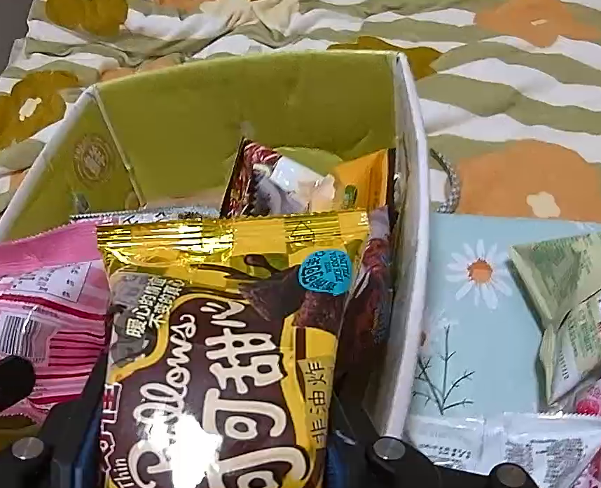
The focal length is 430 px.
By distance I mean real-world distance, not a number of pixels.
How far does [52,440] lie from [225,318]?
0.048m

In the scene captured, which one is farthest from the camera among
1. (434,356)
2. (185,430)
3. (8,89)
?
(8,89)

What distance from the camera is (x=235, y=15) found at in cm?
89.8

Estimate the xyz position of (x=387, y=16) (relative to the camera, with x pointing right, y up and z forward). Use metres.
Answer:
(0.212, 0.490, 0.838)

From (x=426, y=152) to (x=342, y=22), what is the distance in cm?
78.5

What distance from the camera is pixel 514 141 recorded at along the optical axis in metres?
0.588

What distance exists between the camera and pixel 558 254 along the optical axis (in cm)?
24.1

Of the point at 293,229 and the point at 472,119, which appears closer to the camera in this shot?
the point at 293,229

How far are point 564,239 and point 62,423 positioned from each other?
278 mm

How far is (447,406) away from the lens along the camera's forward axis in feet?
0.823

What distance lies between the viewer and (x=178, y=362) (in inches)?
3.52

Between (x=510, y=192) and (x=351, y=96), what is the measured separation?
34.1 centimetres

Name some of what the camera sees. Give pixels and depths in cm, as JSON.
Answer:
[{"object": "box", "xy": [246, 96], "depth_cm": 32.0}]

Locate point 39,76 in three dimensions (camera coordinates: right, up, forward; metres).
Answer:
(-0.637, 0.439, 0.884)

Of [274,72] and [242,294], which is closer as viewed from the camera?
[242,294]

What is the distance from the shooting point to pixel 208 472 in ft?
0.252

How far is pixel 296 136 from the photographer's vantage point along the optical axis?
340 mm

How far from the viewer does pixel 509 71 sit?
65.1 centimetres
